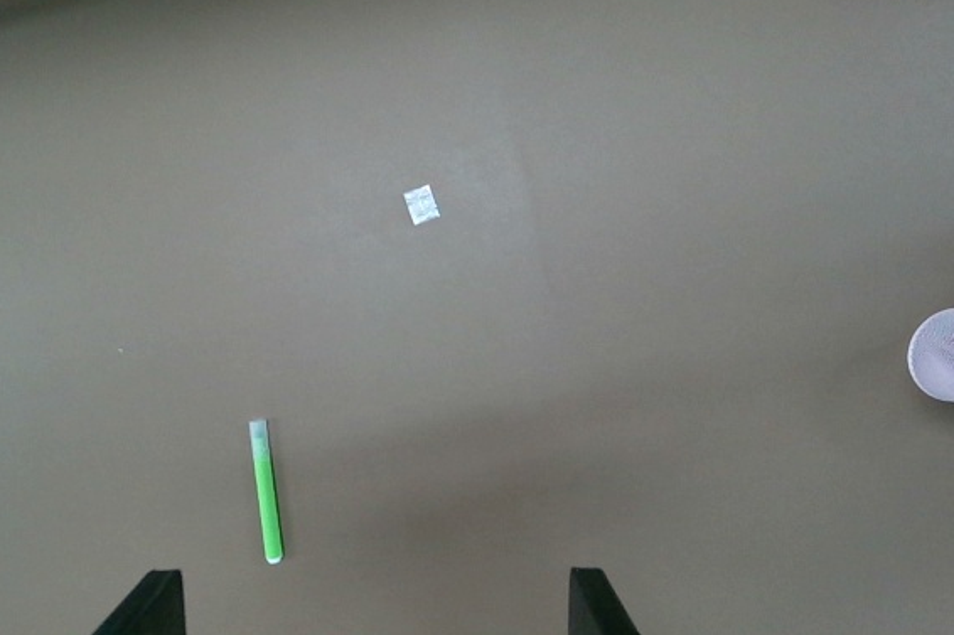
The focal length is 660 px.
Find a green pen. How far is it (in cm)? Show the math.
Position in the image: (258, 428)
Edges: (257, 419), (275, 563)
Size in pixels = sqrt((275 - 257)^2 + (563 - 419)^2) = 145 px
Actual size ≈ 13.3 cm
Depth = focal length * actual size / size in pixels = 660 * 13.3 / 145 = 60.5 cm
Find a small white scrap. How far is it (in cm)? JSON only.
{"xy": [420, 201], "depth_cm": 57.4}
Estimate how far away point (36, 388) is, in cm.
60.1
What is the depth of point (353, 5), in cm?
56.8
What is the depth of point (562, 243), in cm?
57.0
